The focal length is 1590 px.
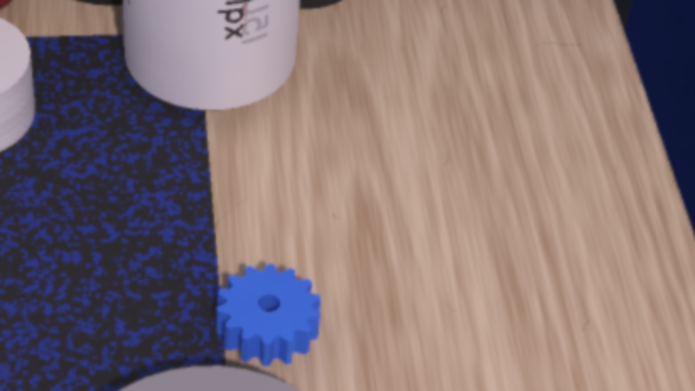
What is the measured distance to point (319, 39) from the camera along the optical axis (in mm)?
718

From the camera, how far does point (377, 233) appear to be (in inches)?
25.13

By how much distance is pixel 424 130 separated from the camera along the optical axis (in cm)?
68.2

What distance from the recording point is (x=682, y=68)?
1263 mm

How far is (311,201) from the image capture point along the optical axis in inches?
25.50
